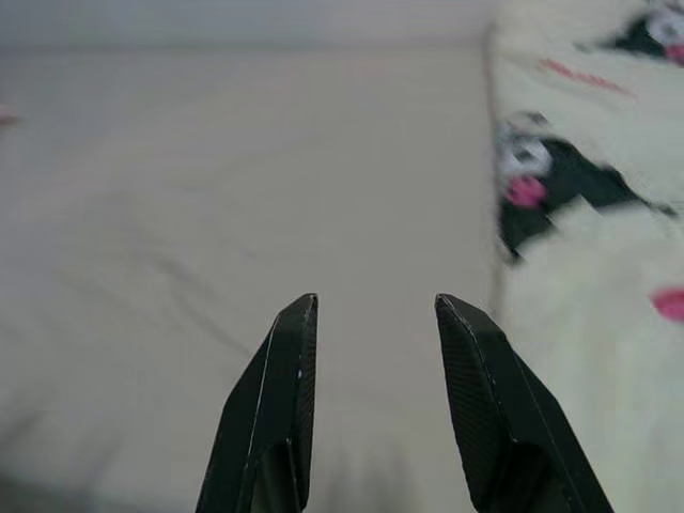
- estimated 3D distance, point (187, 121) to point (664, 263): 74.5 centimetres
- estimated 3D distance, point (171, 262) to point (569, 143): 51.1 centimetres
- estimated 3D distance, point (480, 148) to point (94, 344): 55.6 centimetres
- point (664, 263) distance from lens: 41.3 centimetres
- point (94, 344) z distance from camera: 46.7 centimetres
- point (265, 96) z-depth: 81.8 centimetres
- point (171, 262) compared to point (187, 121), nearer: Point (171, 262)
